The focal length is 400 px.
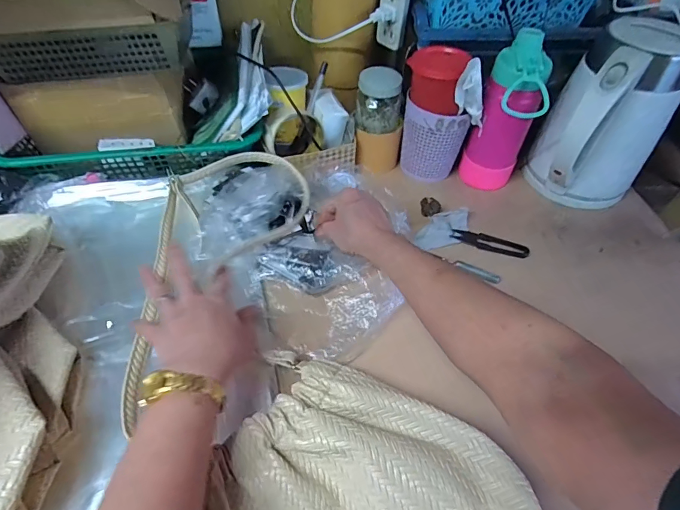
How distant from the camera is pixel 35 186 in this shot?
0.52m

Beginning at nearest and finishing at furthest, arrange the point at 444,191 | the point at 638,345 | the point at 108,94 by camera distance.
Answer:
1. the point at 638,345
2. the point at 108,94
3. the point at 444,191

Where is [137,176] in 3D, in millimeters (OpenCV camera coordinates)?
(-284, -110, 568)

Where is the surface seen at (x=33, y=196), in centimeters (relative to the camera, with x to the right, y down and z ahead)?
(-39.2, -7.5, 51.7)

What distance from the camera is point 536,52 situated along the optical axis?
0.48m

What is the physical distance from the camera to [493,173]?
1.987 ft

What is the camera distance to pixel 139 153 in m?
0.54

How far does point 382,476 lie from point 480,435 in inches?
3.65

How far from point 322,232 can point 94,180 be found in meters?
0.33

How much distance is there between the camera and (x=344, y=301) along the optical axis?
46.0 cm

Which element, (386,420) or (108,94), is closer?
(386,420)

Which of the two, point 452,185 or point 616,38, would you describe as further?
point 452,185

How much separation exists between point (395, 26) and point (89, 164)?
18.21 inches

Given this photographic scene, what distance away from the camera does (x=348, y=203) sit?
0.47 m

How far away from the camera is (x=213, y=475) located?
31.2 cm

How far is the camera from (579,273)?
1.743 ft

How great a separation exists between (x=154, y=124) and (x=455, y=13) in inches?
17.16

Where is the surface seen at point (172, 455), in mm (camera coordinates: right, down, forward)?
(-104, 124, 250)

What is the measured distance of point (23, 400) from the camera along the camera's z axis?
0.32m

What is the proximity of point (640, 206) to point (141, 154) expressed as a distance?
71.6 cm

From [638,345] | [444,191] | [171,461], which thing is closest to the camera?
[171,461]

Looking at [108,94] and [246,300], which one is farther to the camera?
[108,94]

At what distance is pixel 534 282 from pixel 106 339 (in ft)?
1.72
